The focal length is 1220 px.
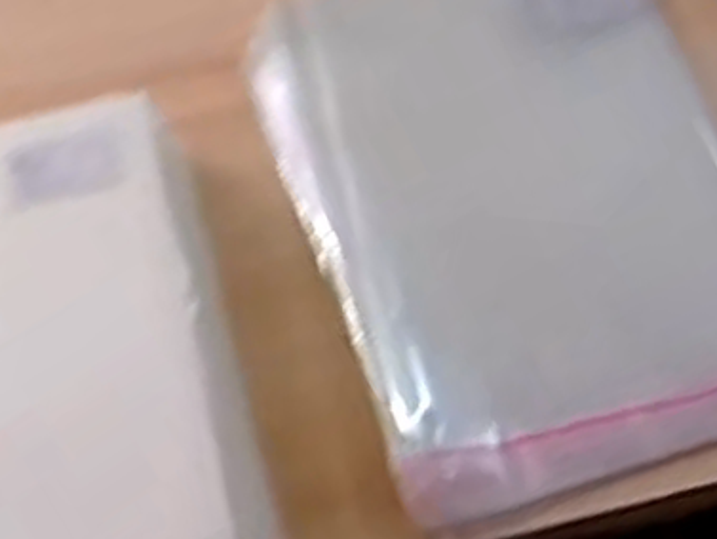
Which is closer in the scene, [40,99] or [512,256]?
[512,256]

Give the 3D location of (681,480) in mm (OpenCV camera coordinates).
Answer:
(171, 111, 639)

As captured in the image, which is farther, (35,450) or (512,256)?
(512,256)

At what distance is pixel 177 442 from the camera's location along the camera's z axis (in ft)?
1.902

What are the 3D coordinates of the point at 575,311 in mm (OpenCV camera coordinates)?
(124, 24, 688)

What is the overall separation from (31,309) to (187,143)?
17.7 centimetres

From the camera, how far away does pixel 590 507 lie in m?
0.635

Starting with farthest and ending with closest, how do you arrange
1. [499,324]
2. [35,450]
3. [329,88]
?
[329,88] > [499,324] > [35,450]

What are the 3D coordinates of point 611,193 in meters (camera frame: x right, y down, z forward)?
(0.151, -0.045, 0.716)

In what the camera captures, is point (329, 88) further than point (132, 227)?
Yes

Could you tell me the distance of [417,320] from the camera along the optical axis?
0.681 metres

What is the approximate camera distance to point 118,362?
0.602m

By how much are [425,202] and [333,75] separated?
0.348ft

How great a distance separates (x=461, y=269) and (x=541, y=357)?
70 mm

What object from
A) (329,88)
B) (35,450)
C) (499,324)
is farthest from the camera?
(329,88)

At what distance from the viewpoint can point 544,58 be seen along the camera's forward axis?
75.4 centimetres

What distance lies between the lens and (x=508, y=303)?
69.0cm

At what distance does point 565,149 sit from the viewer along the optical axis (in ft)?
2.395

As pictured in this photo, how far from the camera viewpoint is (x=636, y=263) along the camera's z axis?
2.290 feet

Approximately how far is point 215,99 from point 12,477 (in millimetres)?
286

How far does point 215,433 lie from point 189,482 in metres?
0.027

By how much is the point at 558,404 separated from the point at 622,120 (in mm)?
188

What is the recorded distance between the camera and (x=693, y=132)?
28.58 inches
